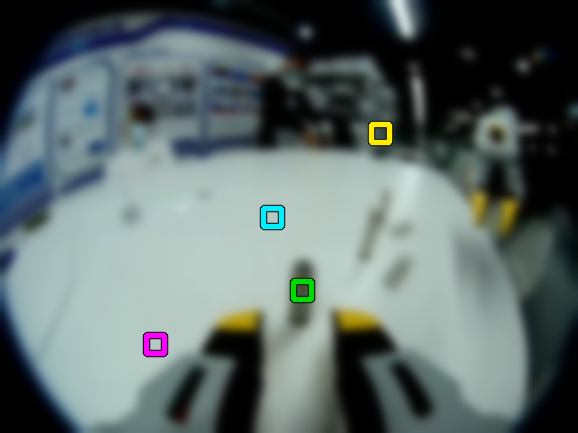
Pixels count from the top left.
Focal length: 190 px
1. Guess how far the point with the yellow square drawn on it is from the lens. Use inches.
113.1
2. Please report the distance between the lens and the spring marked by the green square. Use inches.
4.5
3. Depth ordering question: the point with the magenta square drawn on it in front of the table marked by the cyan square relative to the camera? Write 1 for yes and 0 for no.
1
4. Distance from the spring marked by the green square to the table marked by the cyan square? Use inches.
7.7
